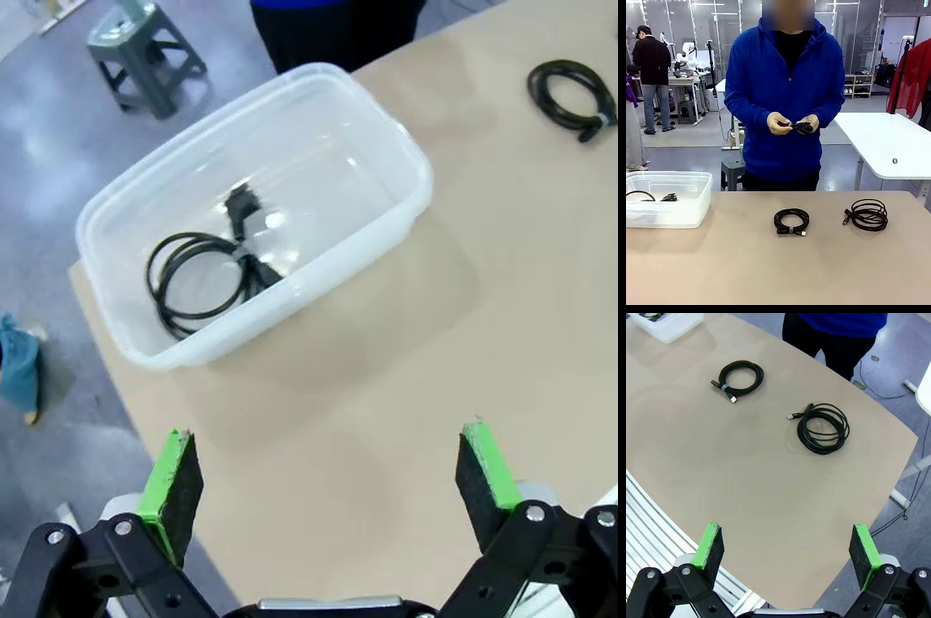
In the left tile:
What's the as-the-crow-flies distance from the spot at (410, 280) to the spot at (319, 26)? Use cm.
52.7 centimetres.
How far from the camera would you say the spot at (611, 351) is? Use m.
0.428 metres.
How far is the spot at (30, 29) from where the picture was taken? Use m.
2.316 metres.
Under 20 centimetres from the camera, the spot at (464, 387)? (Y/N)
N.
